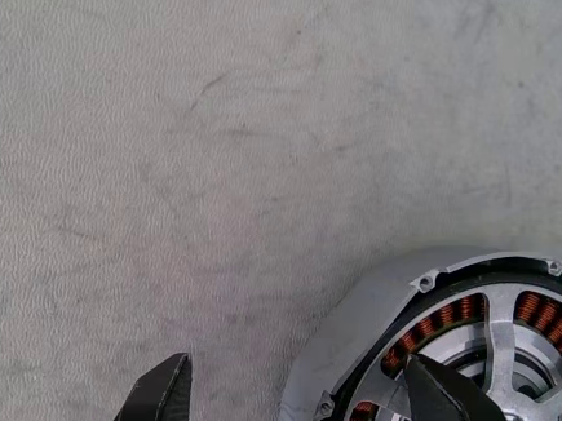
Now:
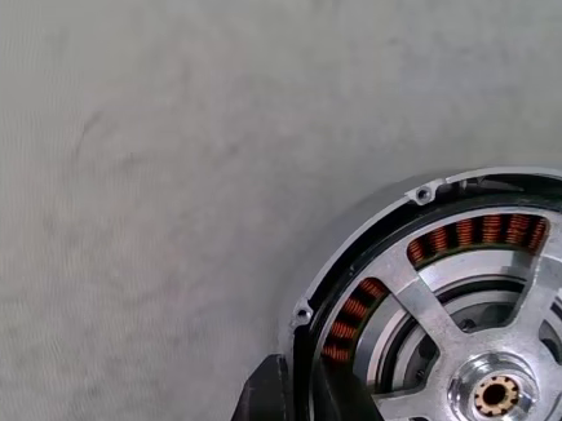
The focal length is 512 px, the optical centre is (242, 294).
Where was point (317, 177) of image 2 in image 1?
[410, 199]
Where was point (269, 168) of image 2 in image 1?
[368, 177]
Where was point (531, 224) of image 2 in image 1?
moved
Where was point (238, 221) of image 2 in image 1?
[325, 220]
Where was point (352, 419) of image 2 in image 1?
on the gripper
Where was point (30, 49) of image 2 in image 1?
out of view
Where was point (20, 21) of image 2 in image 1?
out of view
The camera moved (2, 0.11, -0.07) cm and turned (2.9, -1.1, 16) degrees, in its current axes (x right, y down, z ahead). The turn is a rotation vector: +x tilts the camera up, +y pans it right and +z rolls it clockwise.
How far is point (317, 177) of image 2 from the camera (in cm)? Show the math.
In image 1: (410, 199)
Lens distortion: small
Corrected for the turn = (410, 199) rotated by (-2.9, 1.1, -16) degrees = (390, 181)
Disparity in x = 390 - 317 = 73 px
Pixels from centre = 390 - 242 = 148 px
Depth = (focal length · move right - pixels from centre · move ahead) / disparity = (512 · 2 - 148 · (-0.07)) / 73 = (1024 - (-10.36)) / 73 = 1034.36 / 73 = 14.2 cm
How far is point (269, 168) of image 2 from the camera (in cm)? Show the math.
In image 1: (368, 177)
Lens distortion: small
Corrected for the turn = (368, 177) rotated by (-2.9, 1.1, -16) degrees = (343, 172)
Disparity in x = 343 - 269 = 74 px
Pixels from centre = 343 - 242 = 101 px
Depth = (focal length · move right - pixels from centre · move ahead) / disparity = (512 · 2 - 101 · (-0.07)) / 74 = (1024 - (-7.07)) / 74 = 1031.07 / 74 = 13.9 cm
